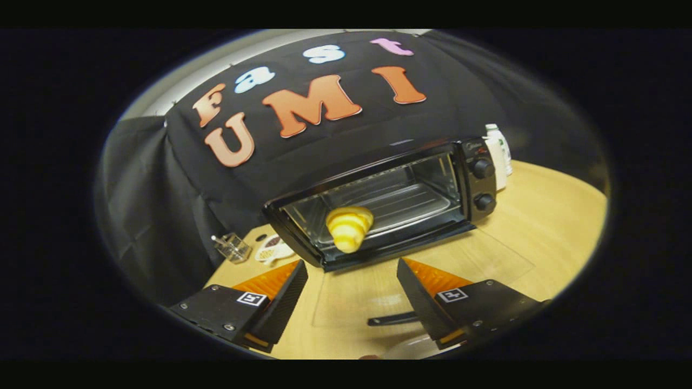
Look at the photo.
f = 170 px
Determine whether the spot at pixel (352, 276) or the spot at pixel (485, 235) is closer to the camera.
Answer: The spot at pixel (485, 235)
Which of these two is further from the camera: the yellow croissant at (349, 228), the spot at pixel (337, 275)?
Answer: The spot at pixel (337, 275)
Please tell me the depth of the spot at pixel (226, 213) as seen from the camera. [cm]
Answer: Around 78.6cm
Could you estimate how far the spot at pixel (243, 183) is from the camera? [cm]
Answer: Around 72.8cm
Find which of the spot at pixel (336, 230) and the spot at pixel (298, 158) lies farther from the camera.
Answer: The spot at pixel (298, 158)
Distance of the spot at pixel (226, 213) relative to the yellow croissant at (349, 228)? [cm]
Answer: Around 87.9cm
